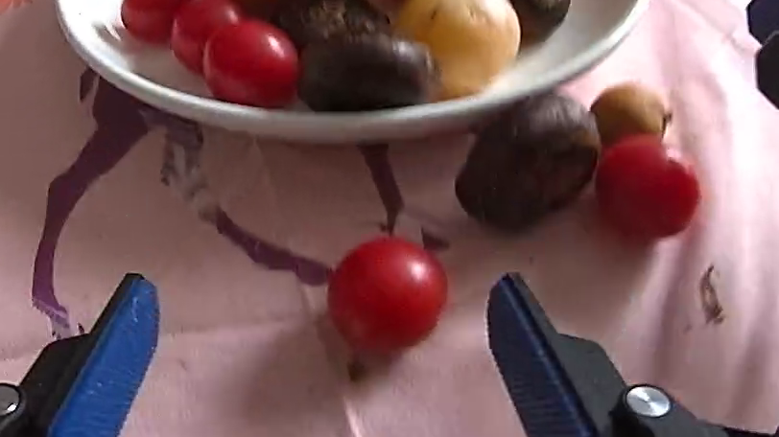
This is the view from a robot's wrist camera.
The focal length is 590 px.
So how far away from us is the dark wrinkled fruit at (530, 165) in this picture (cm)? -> 14.5
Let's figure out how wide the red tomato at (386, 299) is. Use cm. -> 2.9
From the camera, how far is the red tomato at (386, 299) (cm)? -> 13.3
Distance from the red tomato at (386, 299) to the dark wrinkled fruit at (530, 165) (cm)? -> 5.0
